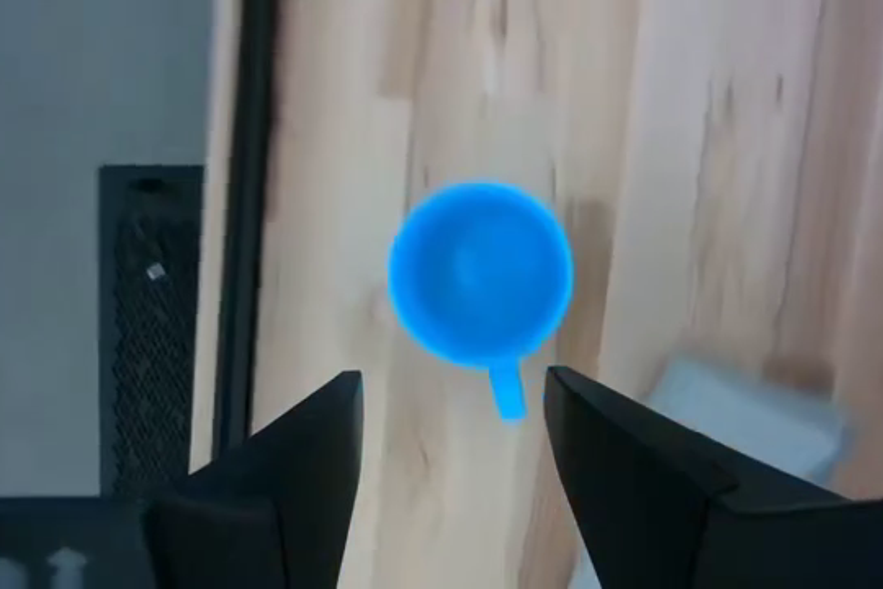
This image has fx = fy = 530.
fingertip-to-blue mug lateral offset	0.04 m right
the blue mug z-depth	0.34 m
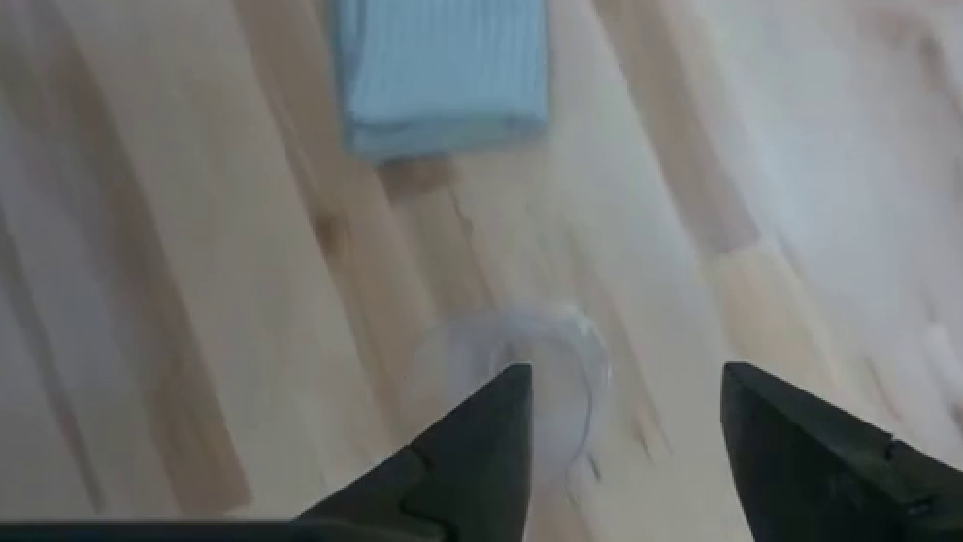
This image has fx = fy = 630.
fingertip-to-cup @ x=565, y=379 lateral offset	0.01 m left
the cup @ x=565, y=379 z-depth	0.31 m
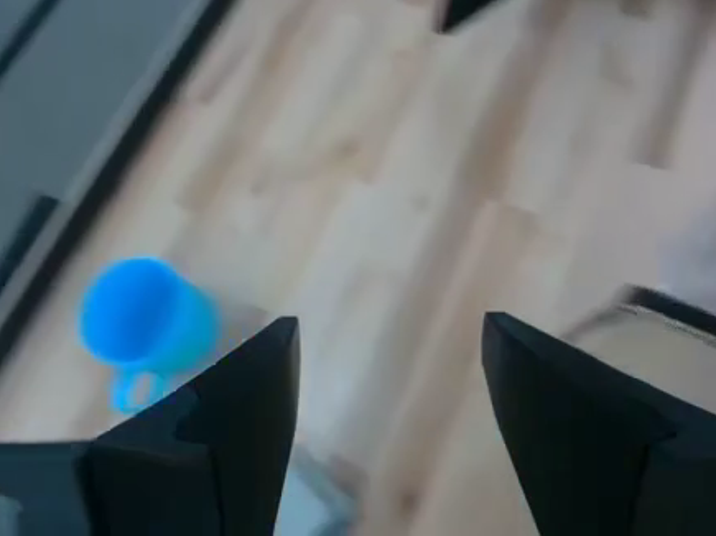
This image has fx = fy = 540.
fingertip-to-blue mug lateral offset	0.19 m left
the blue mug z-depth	0.48 m
